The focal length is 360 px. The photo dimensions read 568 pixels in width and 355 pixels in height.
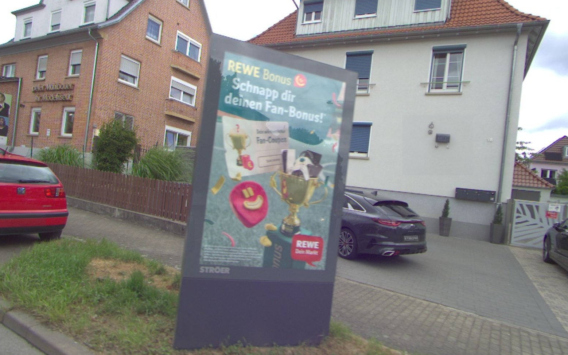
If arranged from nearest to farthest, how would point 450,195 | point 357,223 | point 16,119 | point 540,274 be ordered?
point 357,223, point 540,274, point 450,195, point 16,119

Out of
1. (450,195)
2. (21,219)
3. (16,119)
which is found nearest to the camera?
(21,219)

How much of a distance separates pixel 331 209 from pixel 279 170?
0.61 metres

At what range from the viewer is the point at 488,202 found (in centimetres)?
1242

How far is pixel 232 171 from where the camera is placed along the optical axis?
3.03 meters

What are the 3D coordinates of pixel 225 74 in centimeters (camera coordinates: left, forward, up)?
(48, 298, 81)

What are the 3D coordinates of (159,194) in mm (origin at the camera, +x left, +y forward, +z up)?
(2992, 8718, -401)

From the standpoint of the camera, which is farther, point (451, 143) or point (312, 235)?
point (451, 143)

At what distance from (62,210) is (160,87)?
1771 cm

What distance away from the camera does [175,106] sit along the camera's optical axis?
23173mm

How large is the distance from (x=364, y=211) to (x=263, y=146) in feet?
15.7

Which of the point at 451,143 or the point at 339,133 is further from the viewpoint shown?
the point at 451,143

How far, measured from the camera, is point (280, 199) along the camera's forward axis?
3.17 metres

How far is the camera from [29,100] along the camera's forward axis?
889 inches

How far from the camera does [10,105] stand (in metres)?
22.5

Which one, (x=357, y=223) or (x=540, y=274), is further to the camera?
(x=540, y=274)

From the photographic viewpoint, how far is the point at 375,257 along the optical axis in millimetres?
7928

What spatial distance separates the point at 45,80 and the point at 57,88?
71.5 inches

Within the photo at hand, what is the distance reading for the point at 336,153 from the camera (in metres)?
3.33

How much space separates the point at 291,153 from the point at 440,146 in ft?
38.3

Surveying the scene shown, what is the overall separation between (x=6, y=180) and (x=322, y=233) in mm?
6207

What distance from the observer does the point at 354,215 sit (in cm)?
745

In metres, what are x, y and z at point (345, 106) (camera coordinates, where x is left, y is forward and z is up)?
(-0.57, 3.36, 0.63)
